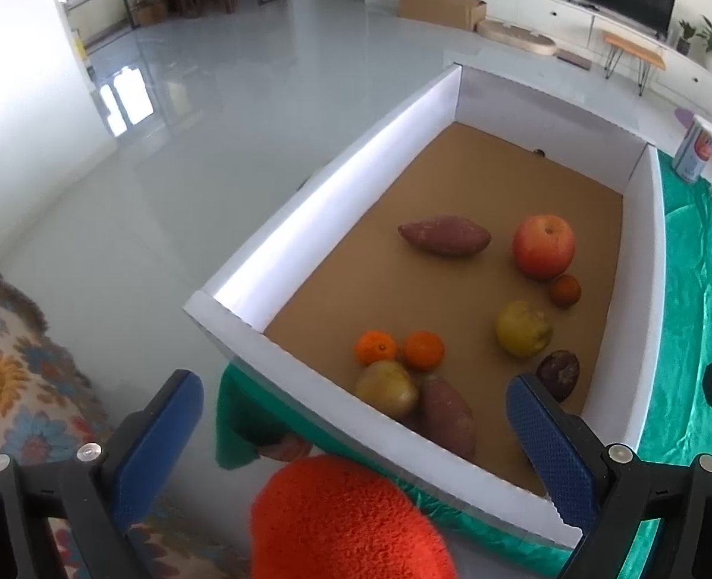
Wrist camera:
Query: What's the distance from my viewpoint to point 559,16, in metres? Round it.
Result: 1.8 m.
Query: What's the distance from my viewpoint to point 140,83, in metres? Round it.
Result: 2.0 m.
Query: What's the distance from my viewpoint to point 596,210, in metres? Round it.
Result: 0.4 m.
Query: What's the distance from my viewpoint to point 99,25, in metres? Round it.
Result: 2.9 m.
